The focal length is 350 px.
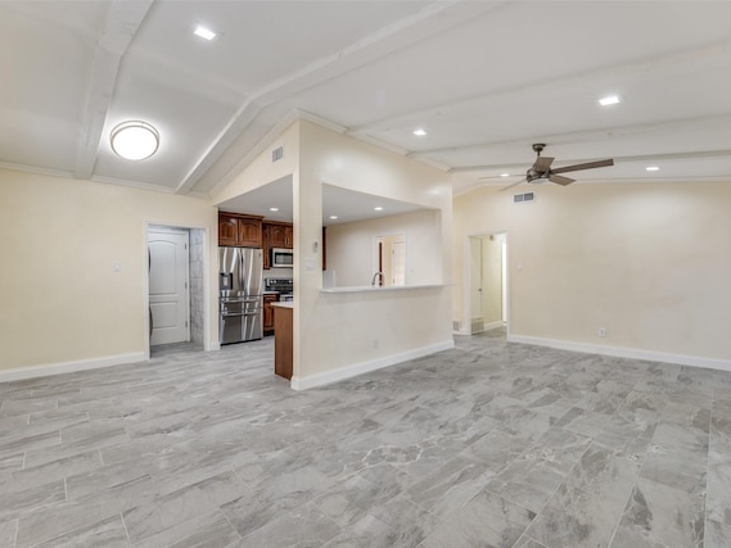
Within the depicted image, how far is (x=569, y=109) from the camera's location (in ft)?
11.0

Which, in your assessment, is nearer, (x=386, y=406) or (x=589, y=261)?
(x=386, y=406)

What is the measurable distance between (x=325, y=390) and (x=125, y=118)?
3.56 metres

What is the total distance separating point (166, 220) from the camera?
535 centimetres

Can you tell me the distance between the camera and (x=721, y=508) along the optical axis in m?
2.00

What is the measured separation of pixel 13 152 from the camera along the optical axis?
152 inches

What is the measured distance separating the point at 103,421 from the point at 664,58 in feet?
17.4

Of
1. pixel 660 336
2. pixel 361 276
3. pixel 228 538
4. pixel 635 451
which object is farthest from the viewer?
pixel 361 276

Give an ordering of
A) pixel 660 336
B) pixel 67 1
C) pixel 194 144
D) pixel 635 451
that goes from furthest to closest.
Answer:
pixel 660 336
pixel 194 144
pixel 635 451
pixel 67 1

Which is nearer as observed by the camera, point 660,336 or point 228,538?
point 228,538

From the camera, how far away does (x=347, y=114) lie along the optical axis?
380cm

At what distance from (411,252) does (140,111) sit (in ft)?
15.0

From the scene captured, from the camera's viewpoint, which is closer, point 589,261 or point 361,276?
point 589,261

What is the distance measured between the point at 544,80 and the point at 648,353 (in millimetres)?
4653

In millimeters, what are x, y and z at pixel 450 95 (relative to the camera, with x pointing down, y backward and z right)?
(-1657, -3243, 781)

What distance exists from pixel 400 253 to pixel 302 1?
23.5 ft

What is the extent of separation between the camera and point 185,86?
10.2 feet

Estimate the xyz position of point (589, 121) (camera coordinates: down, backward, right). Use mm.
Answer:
(-1543, -3570, 2249)

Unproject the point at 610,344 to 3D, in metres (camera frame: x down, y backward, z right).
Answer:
(1.13, -5.68, 3.93)

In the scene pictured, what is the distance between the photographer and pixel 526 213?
660 cm

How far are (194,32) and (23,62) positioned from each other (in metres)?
1.48

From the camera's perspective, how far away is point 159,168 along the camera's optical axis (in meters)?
4.63

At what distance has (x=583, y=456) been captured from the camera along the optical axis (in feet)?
8.34
